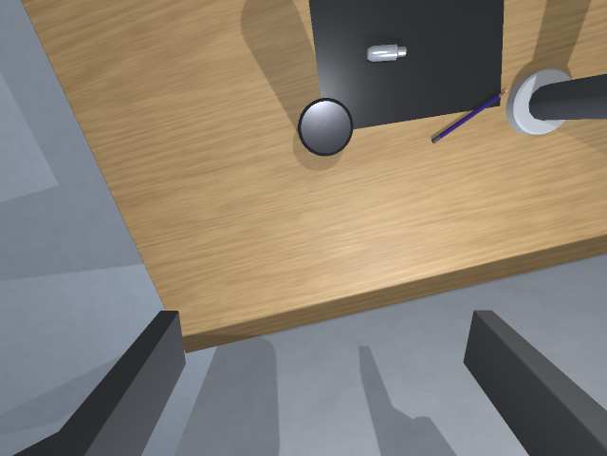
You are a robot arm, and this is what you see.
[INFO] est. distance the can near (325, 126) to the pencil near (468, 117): 25 centimeters
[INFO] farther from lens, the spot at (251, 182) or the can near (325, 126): the spot at (251, 182)
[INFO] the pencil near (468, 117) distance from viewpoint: 47 centimeters
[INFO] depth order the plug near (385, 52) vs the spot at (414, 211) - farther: the spot at (414, 211)
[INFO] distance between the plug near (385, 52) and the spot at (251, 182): 27 centimeters
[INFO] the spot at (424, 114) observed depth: 47 centimeters
